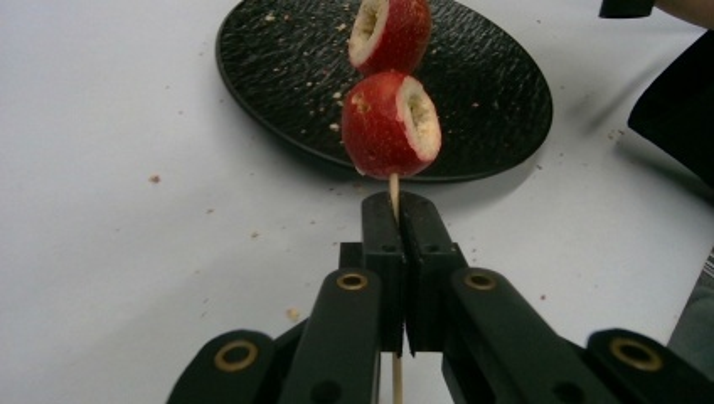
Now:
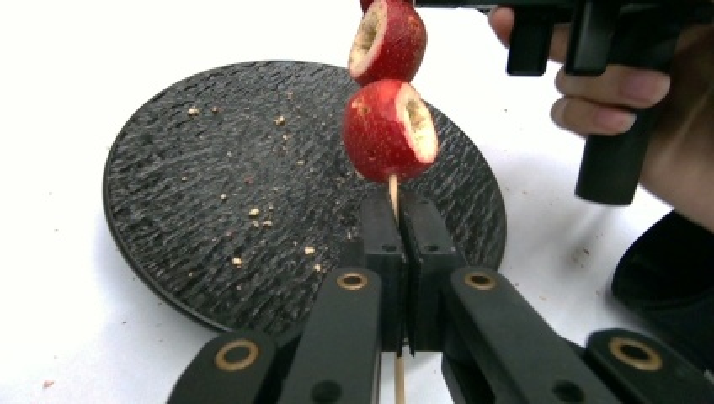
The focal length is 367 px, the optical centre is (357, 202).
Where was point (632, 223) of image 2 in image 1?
hidden
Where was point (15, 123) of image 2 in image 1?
[122, 36]
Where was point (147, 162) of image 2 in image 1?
[245, 55]
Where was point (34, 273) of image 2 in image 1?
[174, 141]
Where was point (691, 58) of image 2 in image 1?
out of view
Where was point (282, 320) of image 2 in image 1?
hidden
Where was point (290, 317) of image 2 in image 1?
hidden
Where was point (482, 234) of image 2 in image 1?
[531, 109]
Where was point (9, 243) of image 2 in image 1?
[149, 121]
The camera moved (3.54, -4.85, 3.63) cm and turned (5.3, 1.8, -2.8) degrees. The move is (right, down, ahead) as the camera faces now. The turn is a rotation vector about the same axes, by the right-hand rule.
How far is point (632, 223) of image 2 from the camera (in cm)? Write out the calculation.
Same point in image 1: hidden, so can't triangulate
Estimated depth ≈ 26.2 cm
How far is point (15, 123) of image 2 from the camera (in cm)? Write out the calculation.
Same point in image 1: (122, 36)
Lens distortion: small
Corrected for the turn = (122, 36) rotated by (-5.3, -1.8, 2.8) degrees = (122, 61)
Parallax in x = 122 - 15 = 107 px
Pixels from centre = 122 - 357 = -235 px
Depth = (focal length × move right - pixels from centre × move ahead) / parallax = (367 × 3.54 - (-235) × 3.63) / 107 = (1299.18 - (-853.05)) / 107 = 2152.23 / 107 = 20.1 cm
